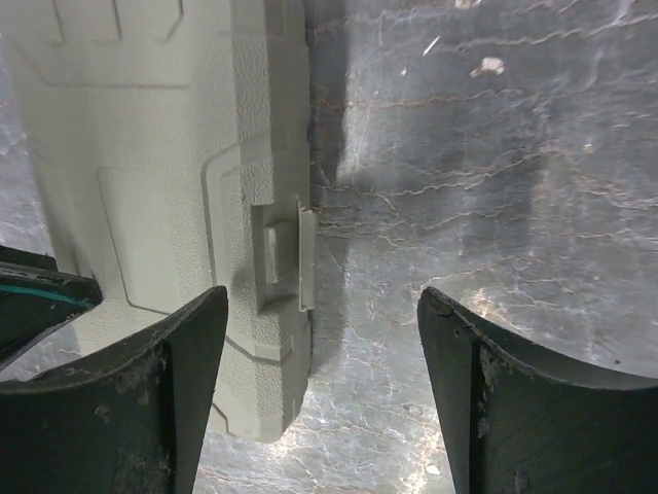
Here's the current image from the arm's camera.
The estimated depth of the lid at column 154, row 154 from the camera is 15 cm.
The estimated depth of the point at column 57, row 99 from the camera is 16 cm.
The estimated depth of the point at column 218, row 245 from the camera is 15 cm.
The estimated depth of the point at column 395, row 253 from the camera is 18 cm.
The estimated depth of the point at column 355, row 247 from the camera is 19 cm.
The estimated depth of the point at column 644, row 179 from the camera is 14 cm.
